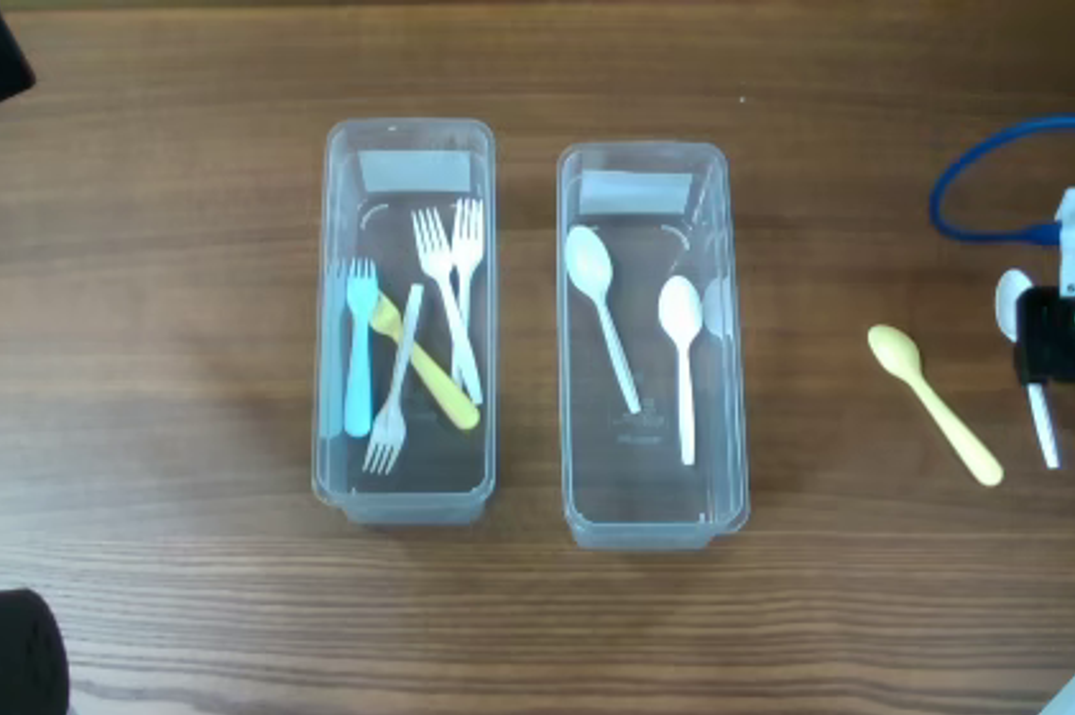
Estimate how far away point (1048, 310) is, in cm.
84.0
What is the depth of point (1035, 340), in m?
0.838
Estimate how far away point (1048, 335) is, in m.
0.838
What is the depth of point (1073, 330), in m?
0.809
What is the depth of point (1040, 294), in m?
0.842
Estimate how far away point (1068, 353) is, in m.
0.832
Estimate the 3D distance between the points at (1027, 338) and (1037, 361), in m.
0.018
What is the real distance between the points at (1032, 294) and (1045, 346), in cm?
3.8
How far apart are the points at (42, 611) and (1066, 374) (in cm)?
69.5
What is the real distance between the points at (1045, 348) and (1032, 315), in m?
0.026
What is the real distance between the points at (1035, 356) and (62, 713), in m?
0.686
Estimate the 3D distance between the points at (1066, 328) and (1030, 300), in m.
0.035
